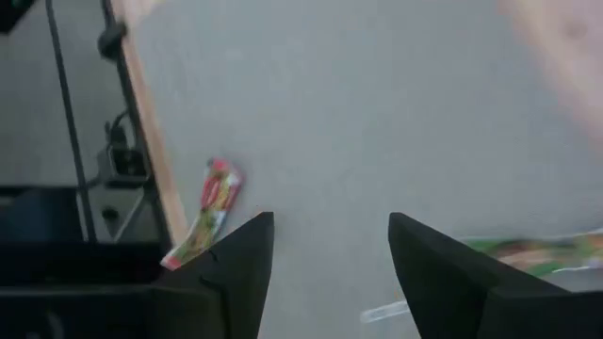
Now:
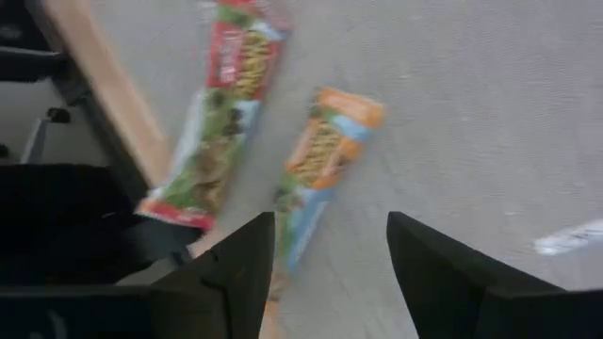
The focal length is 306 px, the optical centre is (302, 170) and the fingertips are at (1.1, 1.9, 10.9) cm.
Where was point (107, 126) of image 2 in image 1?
[163, 220]
